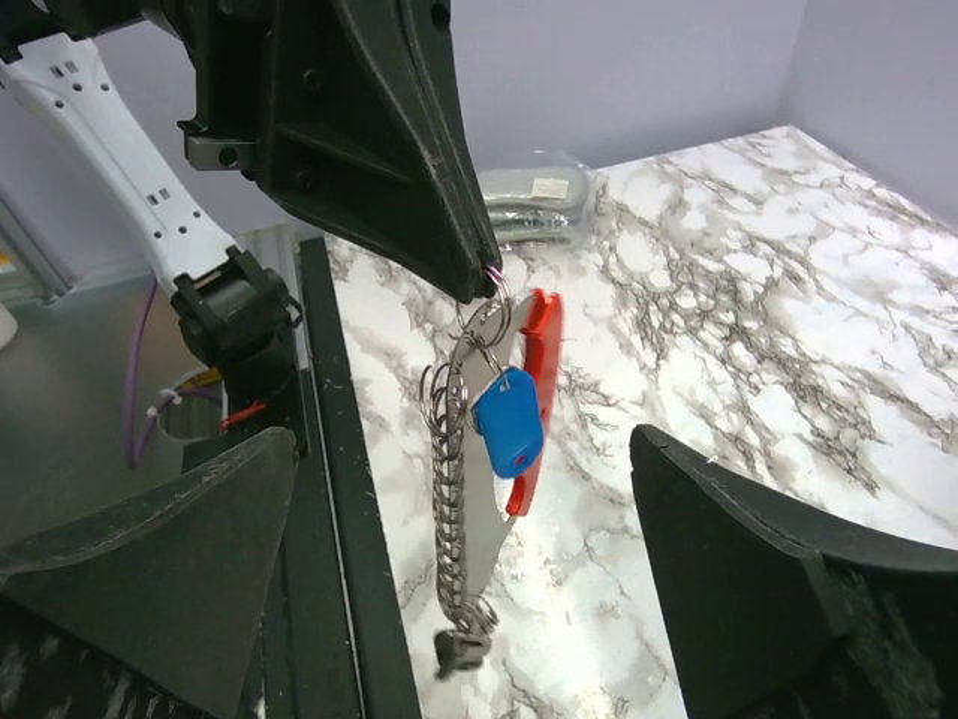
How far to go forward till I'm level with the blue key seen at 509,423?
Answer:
0.018 metres
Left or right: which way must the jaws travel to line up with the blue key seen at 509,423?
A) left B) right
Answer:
B
